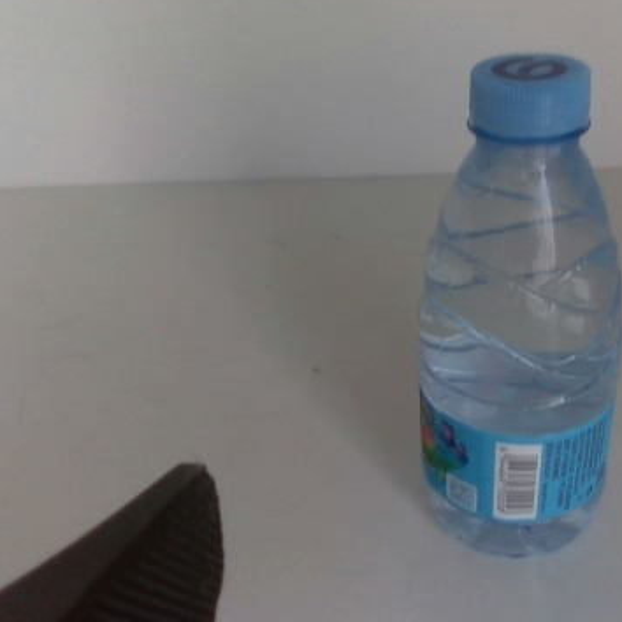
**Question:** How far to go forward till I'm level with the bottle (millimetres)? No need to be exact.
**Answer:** Approximately 102 mm.

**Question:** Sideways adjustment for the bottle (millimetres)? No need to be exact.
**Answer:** Right 22 mm.

